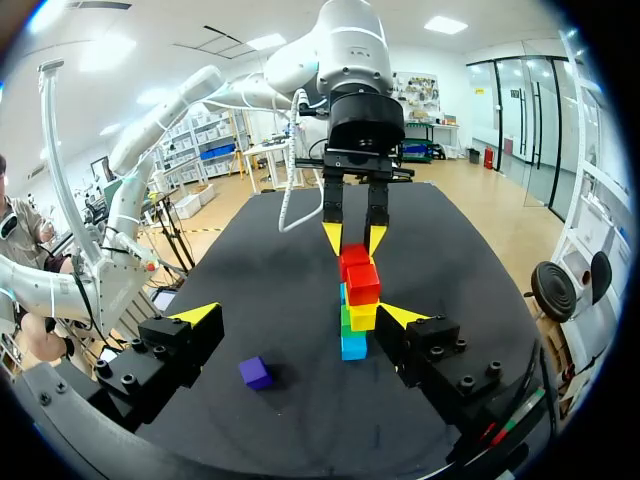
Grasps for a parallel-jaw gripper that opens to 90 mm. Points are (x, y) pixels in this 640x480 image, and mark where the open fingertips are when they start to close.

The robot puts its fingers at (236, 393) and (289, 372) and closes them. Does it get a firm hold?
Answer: Yes

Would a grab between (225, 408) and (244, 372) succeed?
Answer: No

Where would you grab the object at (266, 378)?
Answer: [[241, 382], [277, 368]]

